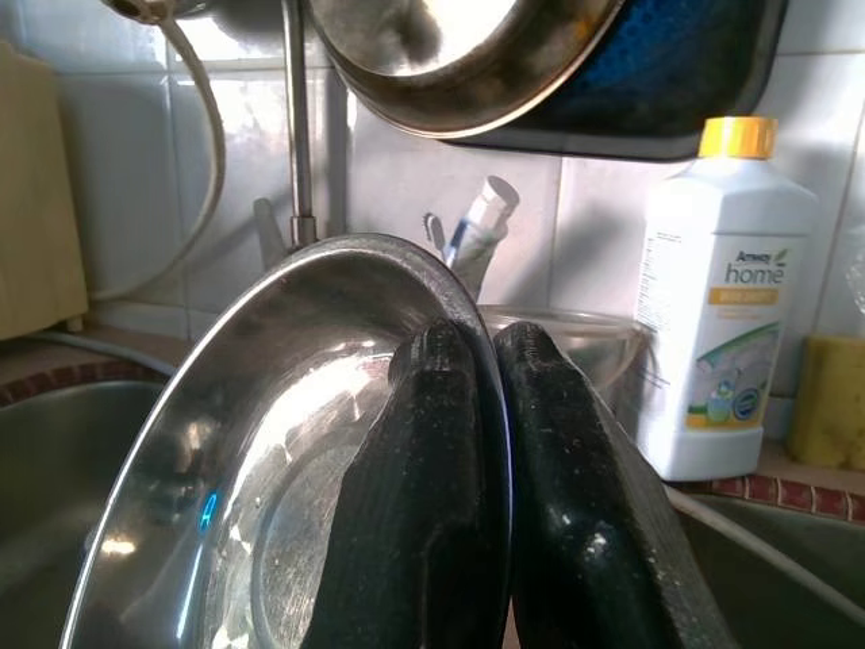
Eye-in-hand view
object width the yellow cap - 2.3 cm
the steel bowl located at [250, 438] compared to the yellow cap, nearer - the steel bowl
